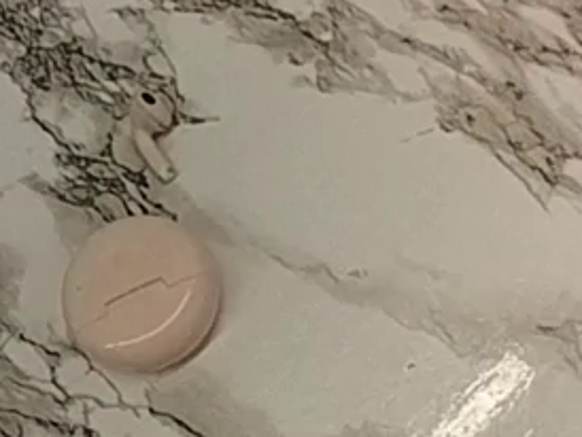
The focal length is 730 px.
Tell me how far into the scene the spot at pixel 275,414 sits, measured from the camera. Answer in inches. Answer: 8.4
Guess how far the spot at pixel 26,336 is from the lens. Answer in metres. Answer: 0.231
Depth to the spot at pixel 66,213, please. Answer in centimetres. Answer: 24.9
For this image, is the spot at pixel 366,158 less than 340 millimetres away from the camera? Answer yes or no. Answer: yes
